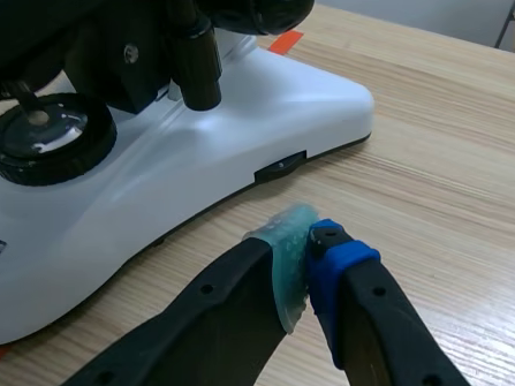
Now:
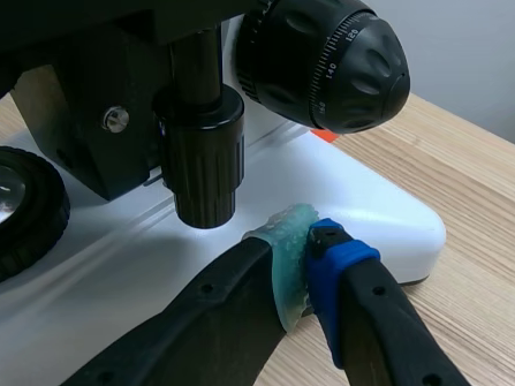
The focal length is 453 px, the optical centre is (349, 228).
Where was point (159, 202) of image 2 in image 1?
[169, 111]
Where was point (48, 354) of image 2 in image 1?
[130, 213]
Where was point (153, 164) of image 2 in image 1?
[159, 85]
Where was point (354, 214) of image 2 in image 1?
[302, 98]
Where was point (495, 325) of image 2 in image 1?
[426, 159]
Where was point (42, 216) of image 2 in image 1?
[101, 127]
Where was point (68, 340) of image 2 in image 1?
[140, 202]
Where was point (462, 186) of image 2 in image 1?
[388, 71]
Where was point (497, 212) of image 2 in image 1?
[418, 84]
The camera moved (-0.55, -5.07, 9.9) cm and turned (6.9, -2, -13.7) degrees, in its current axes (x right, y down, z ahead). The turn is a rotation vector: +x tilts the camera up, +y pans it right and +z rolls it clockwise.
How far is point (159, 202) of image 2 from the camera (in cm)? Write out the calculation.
Match in image 1: (169, 111)
Lens distortion: small
With the camera's turn undone = (169, 111) rotated by (-6.9, 2, 13.7) degrees = (217, 133)
Disparity in y = 133 - 202 = -69 px
Pixels from centre = 133 - 228 = -95 px
Depth = (focal length · move down - pixels from centre · move ahead) / disparity = (453 · (-5.07) - (-95) · 9.9) / (-69) = (-2296.71 - (-940.5)) / (-69) = -1356.21 / (-69) = 19.7 cm
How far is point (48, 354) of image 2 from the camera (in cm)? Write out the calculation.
Match in image 1: (130, 213)
Lens distortion: too large to triangulate
Depth ≈ 16.0 cm
